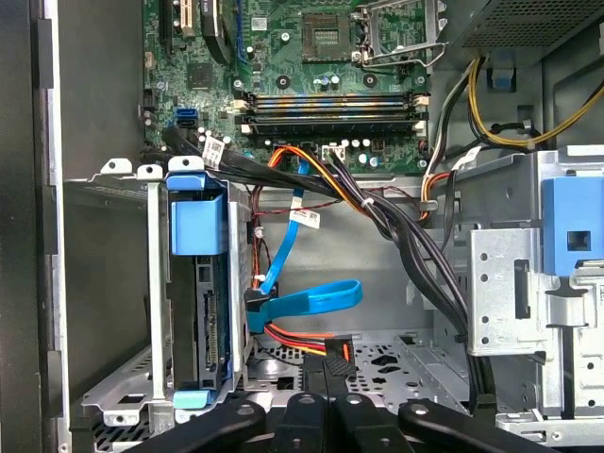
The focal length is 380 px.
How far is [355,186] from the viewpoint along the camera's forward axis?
10.55 inches

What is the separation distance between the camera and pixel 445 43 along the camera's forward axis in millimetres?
295

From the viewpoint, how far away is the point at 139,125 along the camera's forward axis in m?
0.304

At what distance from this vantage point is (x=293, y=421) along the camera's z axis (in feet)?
0.327

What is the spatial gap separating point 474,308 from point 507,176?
3.07 inches

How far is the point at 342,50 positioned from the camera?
0.319m

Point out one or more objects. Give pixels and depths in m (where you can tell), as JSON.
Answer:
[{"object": "drive cage", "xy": [155, 283], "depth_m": 0.185}, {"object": "disk", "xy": [203, 311], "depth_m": 0.186}, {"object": "blue flat cable", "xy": [311, 299]}, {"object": "black connector", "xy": [337, 353]}]

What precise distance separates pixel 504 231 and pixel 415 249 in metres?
0.061

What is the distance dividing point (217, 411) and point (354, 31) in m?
0.317

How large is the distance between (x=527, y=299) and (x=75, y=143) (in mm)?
246

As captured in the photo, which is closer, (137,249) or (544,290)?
(544,290)

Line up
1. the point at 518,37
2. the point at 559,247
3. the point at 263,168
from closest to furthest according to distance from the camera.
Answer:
1. the point at 559,247
2. the point at 263,168
3. the point at 518,37

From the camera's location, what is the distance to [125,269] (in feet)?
0.932

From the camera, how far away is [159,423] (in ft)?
0.604

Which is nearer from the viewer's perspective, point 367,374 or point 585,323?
point 585,323

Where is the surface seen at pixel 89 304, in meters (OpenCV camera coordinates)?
(-0.124, 0.043, 0.219)

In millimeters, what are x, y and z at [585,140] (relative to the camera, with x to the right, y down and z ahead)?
(212, -67, 275)

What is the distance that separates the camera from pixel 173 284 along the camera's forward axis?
0.611 feet
